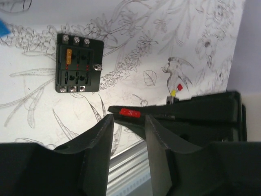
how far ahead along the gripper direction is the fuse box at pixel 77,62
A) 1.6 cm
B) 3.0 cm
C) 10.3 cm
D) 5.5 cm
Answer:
C
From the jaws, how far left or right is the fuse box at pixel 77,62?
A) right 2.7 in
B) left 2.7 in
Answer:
B
